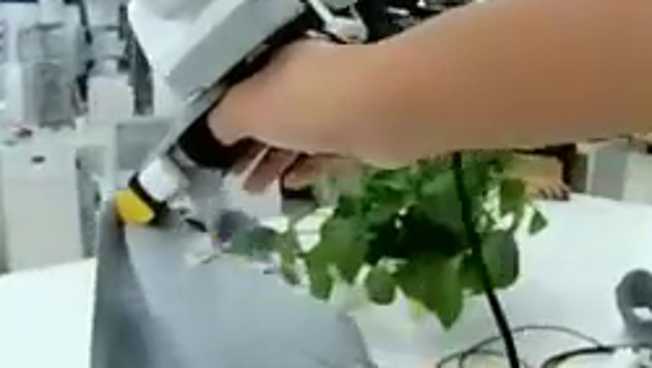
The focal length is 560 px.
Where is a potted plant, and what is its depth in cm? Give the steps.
Location: (395, 238)
Edges: (368, 174), (461, 310)
Span in pixels = √((461 - 368)² + (310 - 174)²) = 165 px
Actual span ≈ 22.6 cm
Distance = focal length × actual span / span in pixels = 560 × 22.6 / 165 = 76.7 cm
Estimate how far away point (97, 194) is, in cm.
257.2
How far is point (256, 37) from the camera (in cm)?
28.1
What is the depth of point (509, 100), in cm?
20.7
